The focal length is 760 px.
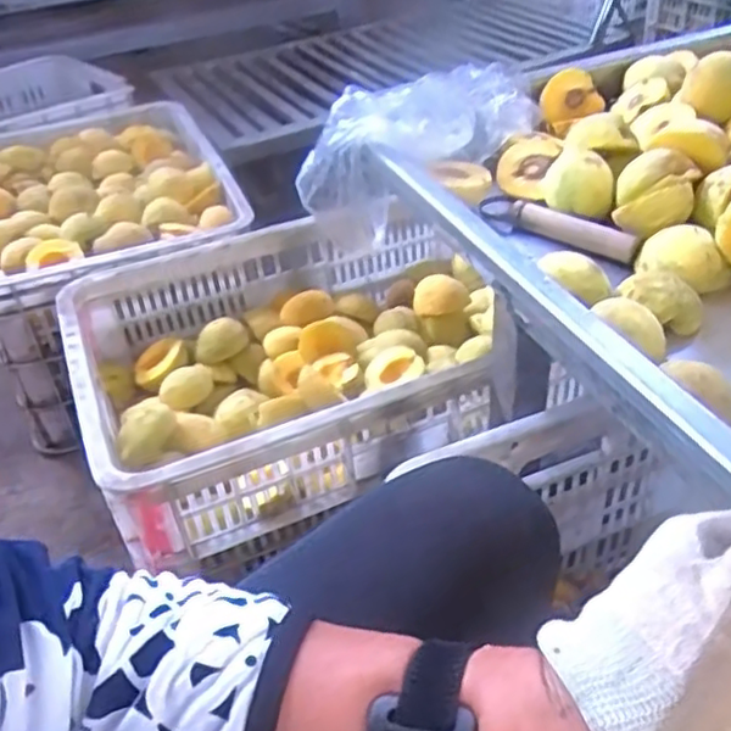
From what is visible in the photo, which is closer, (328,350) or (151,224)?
(328,350)

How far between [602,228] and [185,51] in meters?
2.37

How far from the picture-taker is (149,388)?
88.7 centimetres

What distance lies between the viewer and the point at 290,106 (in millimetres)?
2132

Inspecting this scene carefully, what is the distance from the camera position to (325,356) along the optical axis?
0.82 m

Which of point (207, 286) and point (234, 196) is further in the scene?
point (234, 196)

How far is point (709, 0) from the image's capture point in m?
1.67

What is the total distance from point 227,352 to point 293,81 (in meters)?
1.39

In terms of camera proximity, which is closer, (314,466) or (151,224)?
(314,466)

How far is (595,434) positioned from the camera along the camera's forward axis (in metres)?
0.67

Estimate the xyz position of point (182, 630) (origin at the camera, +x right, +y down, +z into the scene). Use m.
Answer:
(-0.066, 0.095, 0.275)

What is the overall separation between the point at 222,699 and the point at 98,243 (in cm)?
85.0

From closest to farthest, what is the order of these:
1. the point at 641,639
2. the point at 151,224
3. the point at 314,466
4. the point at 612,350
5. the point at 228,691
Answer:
the point at 641,639, the point at 228,691, the point at 612,350, the point at 314,466, the point at 151,224

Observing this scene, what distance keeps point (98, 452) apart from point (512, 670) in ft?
1.61

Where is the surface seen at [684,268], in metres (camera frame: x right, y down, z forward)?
(0.232, -0.071, 0.549)

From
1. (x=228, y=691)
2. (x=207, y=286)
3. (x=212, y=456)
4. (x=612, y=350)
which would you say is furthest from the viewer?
(x=207, y=286)

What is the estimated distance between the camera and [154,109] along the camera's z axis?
1.44 m

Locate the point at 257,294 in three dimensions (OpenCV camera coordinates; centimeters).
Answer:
(-14.0, -9.3, 99.4)

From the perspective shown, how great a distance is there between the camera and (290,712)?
25.5 cm

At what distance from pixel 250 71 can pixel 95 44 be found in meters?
0.87

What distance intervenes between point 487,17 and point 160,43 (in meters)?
1.10

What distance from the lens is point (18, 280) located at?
93.2 centimetres

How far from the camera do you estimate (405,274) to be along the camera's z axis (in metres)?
1.03
